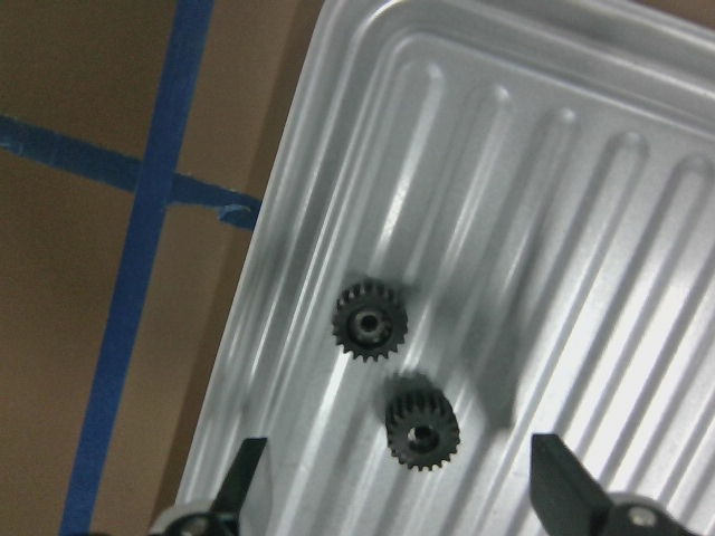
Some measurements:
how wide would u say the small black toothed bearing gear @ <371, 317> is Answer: 0.8 inches
